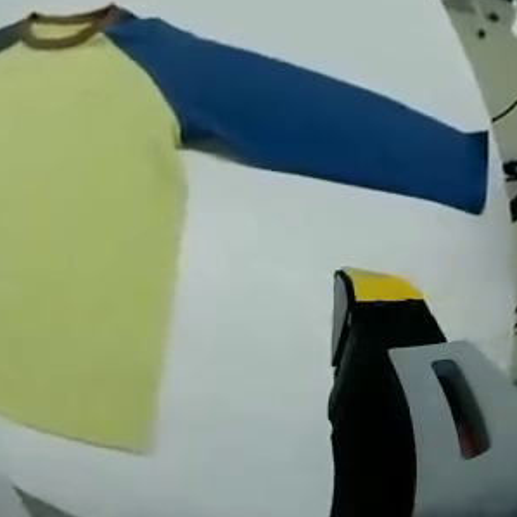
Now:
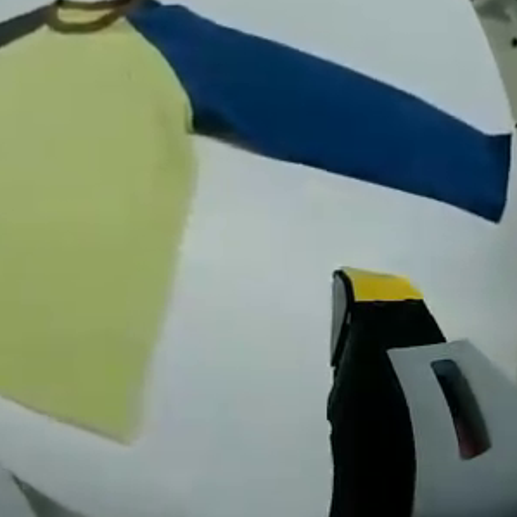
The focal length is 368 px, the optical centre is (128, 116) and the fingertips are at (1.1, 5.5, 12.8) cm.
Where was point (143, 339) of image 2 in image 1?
[147, 354]
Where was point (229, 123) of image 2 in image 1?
[216, 136]
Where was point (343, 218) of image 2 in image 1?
[333, 222]
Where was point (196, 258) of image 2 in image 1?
[194, 271]
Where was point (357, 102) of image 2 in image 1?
[339, 110]
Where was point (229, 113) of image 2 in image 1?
[215, 125]
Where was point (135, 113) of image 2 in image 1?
[121, 130]
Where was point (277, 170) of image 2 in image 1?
[265, 179]
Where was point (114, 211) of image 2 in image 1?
[109, 230]
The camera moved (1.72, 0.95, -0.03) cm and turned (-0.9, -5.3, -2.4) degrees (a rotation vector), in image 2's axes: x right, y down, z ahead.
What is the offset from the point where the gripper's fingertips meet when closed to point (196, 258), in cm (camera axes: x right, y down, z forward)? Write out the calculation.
Match in image 1: (194, 271)
Lens distortion: large, but it has little effect on this depth
Corrected for the turn = (194, 271) rotated by (0.9, 5.3, 2.4) degrees = (223, 271)
Shift in x = 223 - 196 = 27 px
Pixels from centre = 223 - 128 = 95 px
Depth = (focal length * move right - pixels from centre * move ahead) / shift = (368 * 1.72 - 95 * (-0.03)) / 27 = (632.96 - (-2.85)) / 27 = 635.81 / 27 = 23.5 cm
Right of the camera: about 4.7 cm
Down from the camera: about 9.7 cm
Offset = (right, down, depth) - fingertips = (4.7, 9.7, 23.5) - (1.1, 5.5, 12.8) = (3.6, 4.2, 10.7) cm
Would closing now pinch that exact spot? no
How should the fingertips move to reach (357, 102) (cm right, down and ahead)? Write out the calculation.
Match in image 1: (339, 110)
Lens distortion: too large to triangulate
Depth by eye: about 27.4 cm
Right of the camera: about 19.9 cm
Down from the camera: about -1.2 cm
Offset = (right, down, depth) - fingertips = (19.9, -1.2, 27.4) - (1.1, 5.5, 12.8) = (18.8, -6.7, 14.6) cm
Would closing now pinch that exact spot? no
